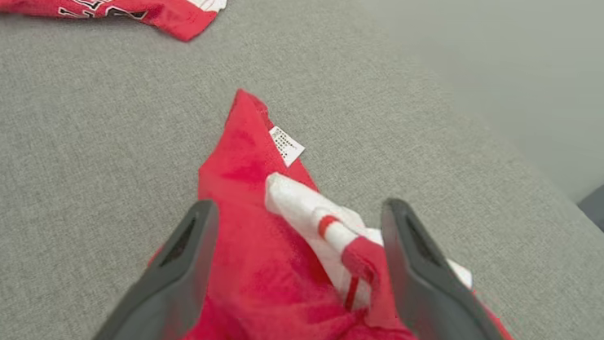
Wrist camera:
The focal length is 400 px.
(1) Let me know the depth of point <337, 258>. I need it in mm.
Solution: About 155mm
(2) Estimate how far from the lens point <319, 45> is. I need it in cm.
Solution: About 35cm
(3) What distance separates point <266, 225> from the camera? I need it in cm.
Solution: About 18cm
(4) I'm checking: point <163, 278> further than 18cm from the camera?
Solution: No
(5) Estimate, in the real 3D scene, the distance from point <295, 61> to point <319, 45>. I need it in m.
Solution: About 0.04m
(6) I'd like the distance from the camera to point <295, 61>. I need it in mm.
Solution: About 329mm
